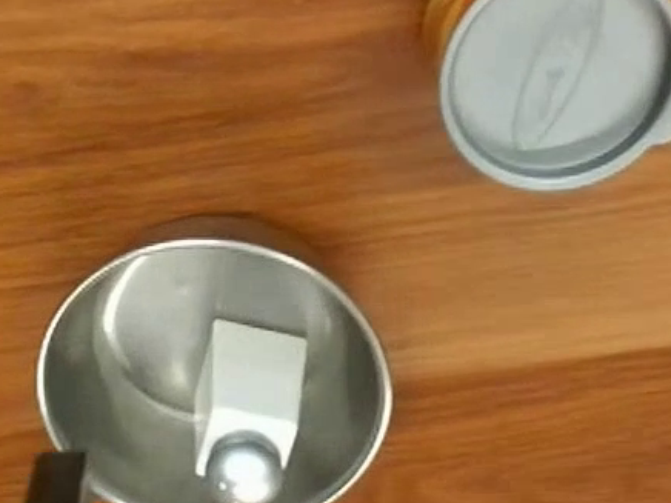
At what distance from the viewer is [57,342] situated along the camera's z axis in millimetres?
367

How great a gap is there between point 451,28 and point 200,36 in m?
0.089

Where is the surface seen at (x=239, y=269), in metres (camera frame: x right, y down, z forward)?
(-0.034, 0.007, 0.399)

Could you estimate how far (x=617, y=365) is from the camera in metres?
0.427

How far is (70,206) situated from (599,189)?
0.181 metres

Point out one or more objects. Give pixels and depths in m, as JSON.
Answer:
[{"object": "bowl", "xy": [351, 406], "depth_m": 0.397}, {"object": "bottle", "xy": [251, 386], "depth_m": 0.380}]

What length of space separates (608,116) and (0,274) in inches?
8.45

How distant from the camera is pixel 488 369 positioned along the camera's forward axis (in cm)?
42.6

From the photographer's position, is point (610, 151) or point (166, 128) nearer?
point (610, 151)

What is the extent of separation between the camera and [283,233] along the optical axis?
0.399 metres

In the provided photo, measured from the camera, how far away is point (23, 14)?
14.35 inches

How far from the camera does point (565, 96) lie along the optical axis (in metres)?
0.330

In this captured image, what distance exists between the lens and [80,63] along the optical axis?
1.220 ft

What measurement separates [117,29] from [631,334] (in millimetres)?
210

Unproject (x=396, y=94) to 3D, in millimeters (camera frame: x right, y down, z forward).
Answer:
(19, -50, 380)

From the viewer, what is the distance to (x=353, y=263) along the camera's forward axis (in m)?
0.406

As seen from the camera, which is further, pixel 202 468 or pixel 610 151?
pixel 202 468
